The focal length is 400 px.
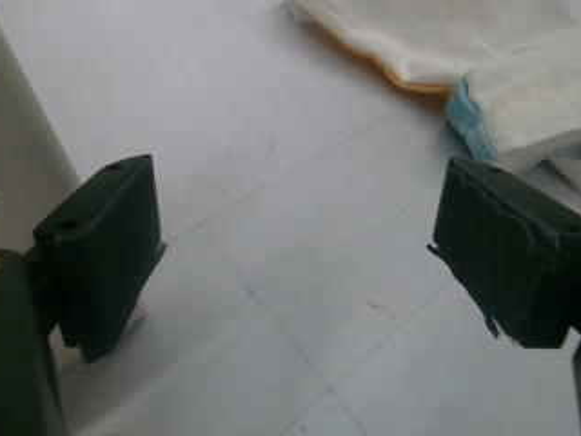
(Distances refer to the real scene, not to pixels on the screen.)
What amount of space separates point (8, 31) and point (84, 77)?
0.075m

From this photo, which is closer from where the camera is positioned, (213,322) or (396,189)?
(213,322)

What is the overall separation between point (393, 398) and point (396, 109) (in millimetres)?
169

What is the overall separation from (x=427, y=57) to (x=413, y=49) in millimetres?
10

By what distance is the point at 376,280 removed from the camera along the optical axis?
0.181 metres

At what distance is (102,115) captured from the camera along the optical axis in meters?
0.219

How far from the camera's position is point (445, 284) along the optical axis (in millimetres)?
184

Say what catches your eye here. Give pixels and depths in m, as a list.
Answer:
- bare sheet [287, 273]: 0.178 m

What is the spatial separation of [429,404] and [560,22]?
0.230 metres

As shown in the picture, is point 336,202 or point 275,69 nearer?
point 336,202

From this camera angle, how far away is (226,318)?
0.163 metres

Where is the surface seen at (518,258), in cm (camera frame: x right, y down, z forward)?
(4.6, 0.8, 8.2)

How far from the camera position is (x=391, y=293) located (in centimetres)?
17.8

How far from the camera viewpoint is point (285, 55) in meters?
0.269

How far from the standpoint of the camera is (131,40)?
261 millimetres

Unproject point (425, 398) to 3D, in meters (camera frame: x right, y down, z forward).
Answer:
(0.052, 0.070, 0.154)

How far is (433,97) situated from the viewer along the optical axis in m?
0.260

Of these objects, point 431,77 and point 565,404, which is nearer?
point 565,404
